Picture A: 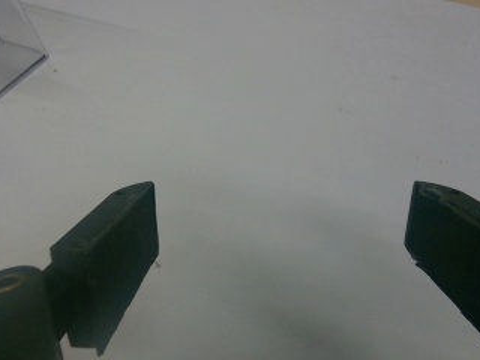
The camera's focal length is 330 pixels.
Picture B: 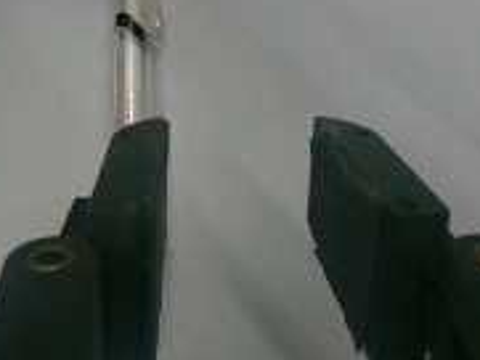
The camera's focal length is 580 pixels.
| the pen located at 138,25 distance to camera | 17.2 centimetres |
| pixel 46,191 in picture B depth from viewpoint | 15.6 centimetres |
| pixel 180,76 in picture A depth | 21.8 centimetres |
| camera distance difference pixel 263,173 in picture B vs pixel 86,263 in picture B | 8.8 centimetres |
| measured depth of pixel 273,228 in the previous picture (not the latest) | 15.2 centimetres |
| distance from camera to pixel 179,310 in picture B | 14.0 centimetres |
